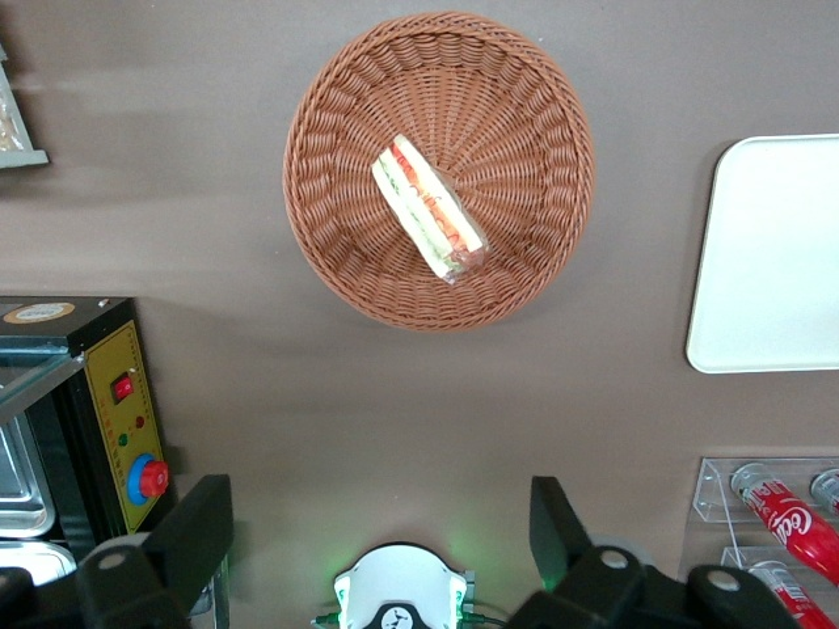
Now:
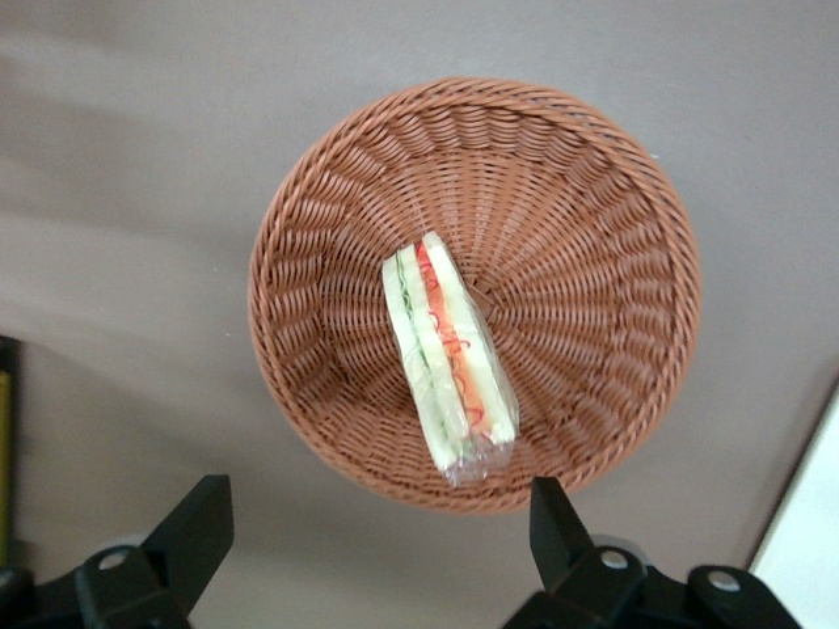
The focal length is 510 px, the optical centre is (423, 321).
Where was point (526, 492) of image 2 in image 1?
[510, 299]
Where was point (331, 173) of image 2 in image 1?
[320, 111]
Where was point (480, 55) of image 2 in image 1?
[400, 0]
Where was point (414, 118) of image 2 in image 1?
[366, 57]
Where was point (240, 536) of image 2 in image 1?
[323, 401]
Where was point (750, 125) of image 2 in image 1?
out of view
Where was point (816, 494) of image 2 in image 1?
[720, 258]
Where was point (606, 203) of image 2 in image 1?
[512, 82]
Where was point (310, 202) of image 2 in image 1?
[311, 135]
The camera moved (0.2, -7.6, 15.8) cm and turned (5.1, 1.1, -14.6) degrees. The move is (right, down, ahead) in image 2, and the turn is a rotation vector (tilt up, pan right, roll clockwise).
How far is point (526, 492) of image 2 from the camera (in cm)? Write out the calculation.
Match in image 1: (510, 299)
Lens distortion: small
With the camera's turn undone = (510, 299) rotated by (-5.1, -1.1, 14.6) degrees = (497, 365)
Disparity in y = 365 - 492 = -127 px
Pixels from centre = 365 - 321 = 44 px
Depth = (focal length · move down - pixels from centre · move ahead) / disparity = (510 · (-7.6) - 44 · 15.8) / (-127) = (-3876 - 695.2) / (-127) = -4571.2 / (-127) = 36.0 cm
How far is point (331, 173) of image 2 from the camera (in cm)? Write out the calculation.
Match in image 1: (320, 111)
Lens distortion: small
With the camera's turn undone = (320, 111) rotated by (-5.1, -1.1, 14.6) degrees = (363, 142)
Disparity in x = 363 - 331 = 32 px
Pixels from centre = 363 - 423 = -60 px
Depth = (focal length · move right - pixels from centre · move ahead) / disparity = (510 · 0.2 - (-60) · 15.8) / 32 = (102 - (-948)) / 32 = 1050 / 32 = 32.8 cm
